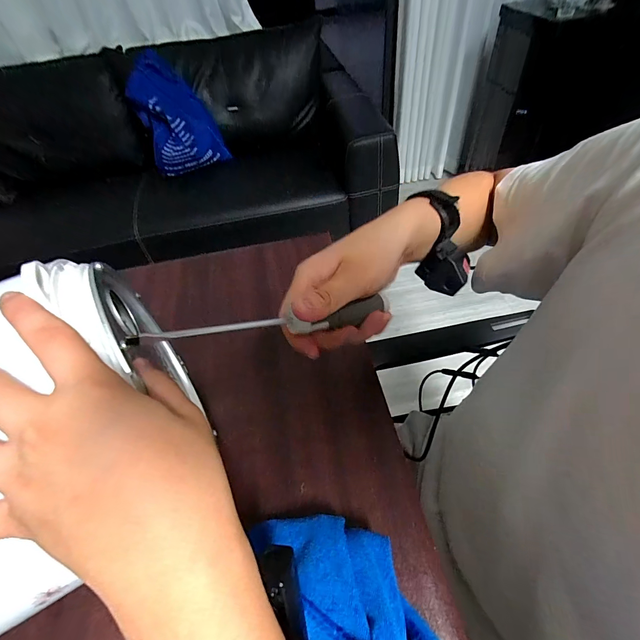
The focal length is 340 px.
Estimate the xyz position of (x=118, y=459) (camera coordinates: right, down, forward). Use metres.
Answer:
(-0.080, 0.055, 0.133)

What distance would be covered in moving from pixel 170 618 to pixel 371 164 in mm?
1434

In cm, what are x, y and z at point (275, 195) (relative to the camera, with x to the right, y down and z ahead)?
(-22.9, -65.0, 177.7)

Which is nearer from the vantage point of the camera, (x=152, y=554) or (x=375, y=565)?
(x=152, y=554)

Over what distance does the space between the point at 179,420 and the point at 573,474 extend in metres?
0.236

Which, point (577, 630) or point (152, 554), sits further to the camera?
point (577, 630)

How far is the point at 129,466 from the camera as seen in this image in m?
0.133

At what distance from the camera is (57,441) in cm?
13.4

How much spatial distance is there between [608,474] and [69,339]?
0.288 metres

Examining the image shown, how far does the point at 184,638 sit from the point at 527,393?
10.55 inches

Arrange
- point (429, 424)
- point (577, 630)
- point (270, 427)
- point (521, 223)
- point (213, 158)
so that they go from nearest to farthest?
point (577, 630)
point (521, 223)
point (270, 427)
point (429, 424)
point (213, 158)

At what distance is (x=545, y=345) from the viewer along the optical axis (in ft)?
0.830

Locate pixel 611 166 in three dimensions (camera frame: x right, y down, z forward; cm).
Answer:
(19.1, -10.0, 21.9)

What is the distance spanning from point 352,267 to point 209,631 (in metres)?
0.193

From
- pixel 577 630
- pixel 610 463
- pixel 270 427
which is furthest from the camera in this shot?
pixel 270 427

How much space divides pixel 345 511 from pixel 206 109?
5.416 ft

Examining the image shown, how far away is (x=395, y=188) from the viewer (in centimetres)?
137.0

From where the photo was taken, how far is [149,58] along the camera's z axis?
1.373m

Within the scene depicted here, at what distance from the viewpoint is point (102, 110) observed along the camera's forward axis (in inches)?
58.75

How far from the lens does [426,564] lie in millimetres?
263

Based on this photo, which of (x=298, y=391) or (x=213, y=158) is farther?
(x=213, y=158)

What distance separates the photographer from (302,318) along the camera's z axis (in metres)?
0.219

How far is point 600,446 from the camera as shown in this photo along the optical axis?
0.186 m
